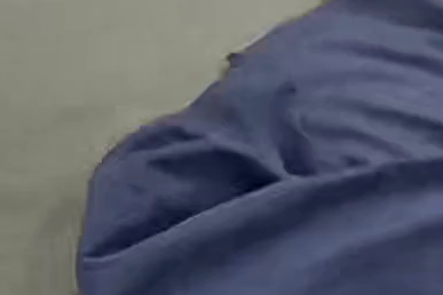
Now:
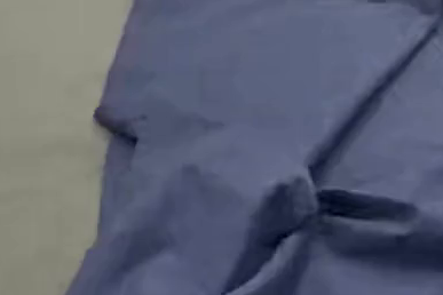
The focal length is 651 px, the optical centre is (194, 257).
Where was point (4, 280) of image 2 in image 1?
out of view
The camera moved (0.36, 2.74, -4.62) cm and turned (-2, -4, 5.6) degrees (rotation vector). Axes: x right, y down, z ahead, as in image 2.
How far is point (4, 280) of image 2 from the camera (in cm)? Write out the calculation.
In image 1: out of view, so can't triangulate
Estimated depth ≈ 33.8 cm
